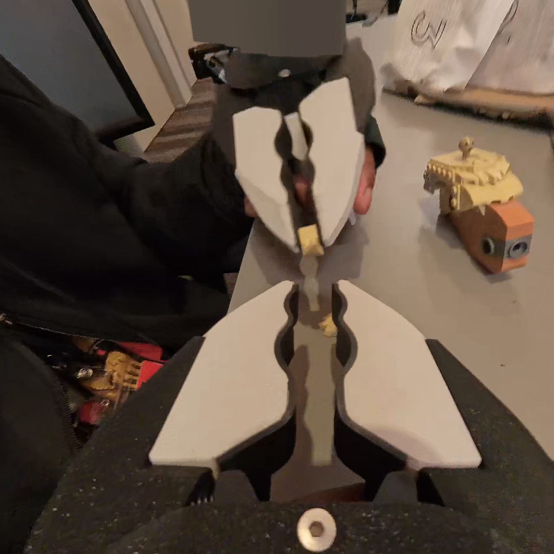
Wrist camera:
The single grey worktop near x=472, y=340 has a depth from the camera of 179 millimetres.
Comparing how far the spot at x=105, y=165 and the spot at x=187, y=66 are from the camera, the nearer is the spot at x=105, y=165.
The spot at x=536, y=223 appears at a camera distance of 226 millimetres.
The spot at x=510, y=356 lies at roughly 166 millimetres from the camera.
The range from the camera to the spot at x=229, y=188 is 348 millimetres.
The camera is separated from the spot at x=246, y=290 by 258 millimetres.
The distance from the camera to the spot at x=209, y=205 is 369 millimetres.
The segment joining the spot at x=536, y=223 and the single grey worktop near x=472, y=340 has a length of 121 millimetres.
